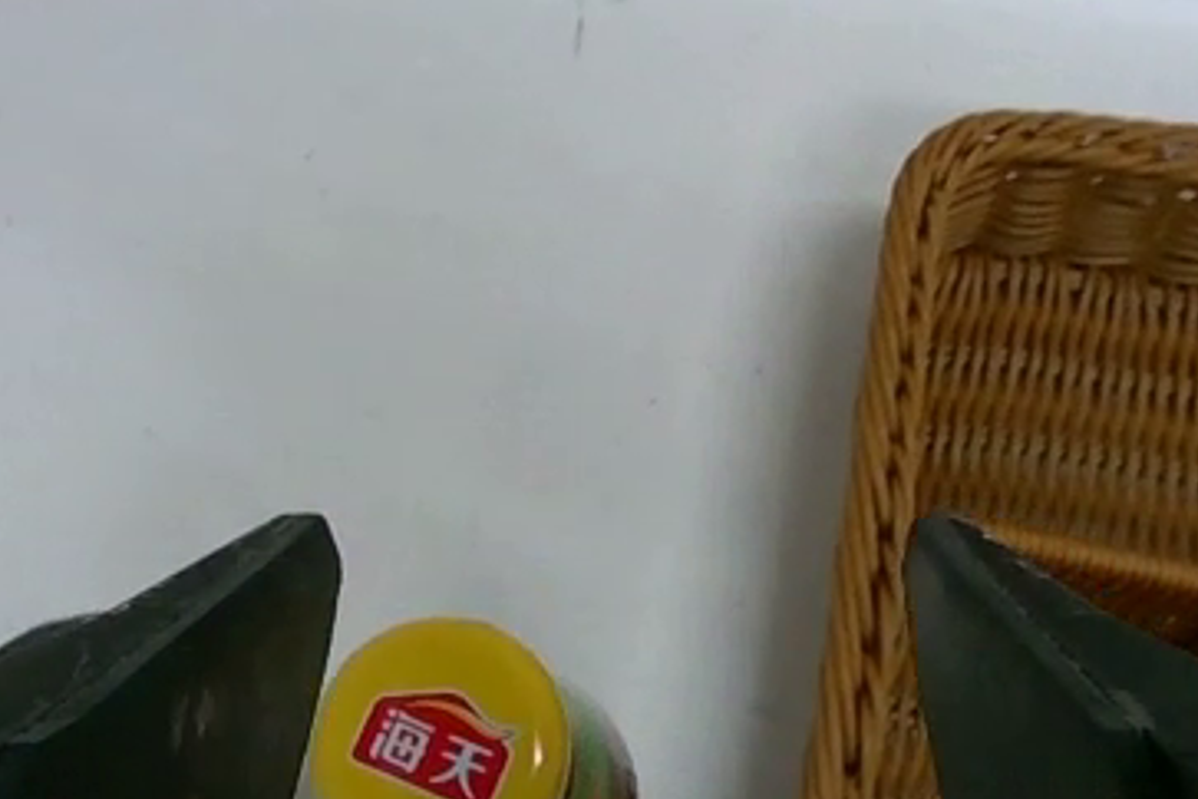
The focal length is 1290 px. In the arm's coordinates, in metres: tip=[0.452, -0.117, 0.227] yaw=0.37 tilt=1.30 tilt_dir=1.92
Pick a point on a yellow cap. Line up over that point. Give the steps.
Yellow cap: at (440, 747)
Where the gripper would land: (589, 788)
Gap right in the picture ~ -0.021 m
Gap up in the picture ~ -0.020 m (measured parallel to the ground, though from here the point appears above the landing spot)
Picture right, in the arm's axes = (cos(yaw), sin(yaw)) = (cos(0.37), sin(0.37)) = (0.932, 0.362)
Picture up, in the arm's axes = (-sin(yaw), cos(yaw)) = (-0.362, 0.932)
Move = gap right * picture right + gap up * picture up = -0.021 * (0.932, 0.362) + (-0.020) * (-0.362, 0.932) = (-0.012, -0.026) m
New position = tip + move = (0.452, -0.117) + (-0.012, -0.026) = (0.440, -0.143) m
Length of the move = sqrt((-0.012)**2 + (-0.026)**2) = 0.029 m
Already lined up (within 0.02 m)? 0.029 >= 0.02, so no
